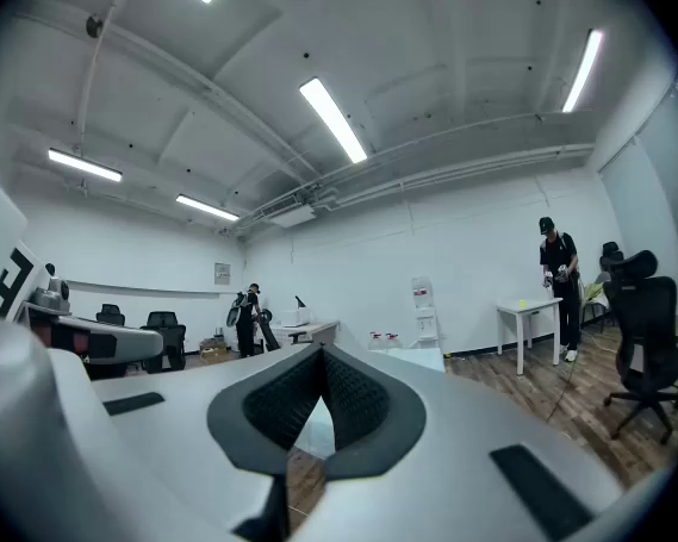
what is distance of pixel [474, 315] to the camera ~2.32 m
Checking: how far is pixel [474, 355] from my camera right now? ~2.24 m
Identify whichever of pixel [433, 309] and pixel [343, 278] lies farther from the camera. pixel [343, 278]
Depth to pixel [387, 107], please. ~2.00 m
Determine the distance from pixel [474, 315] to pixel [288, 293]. ~3.43 m
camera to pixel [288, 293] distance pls ~3.81 m
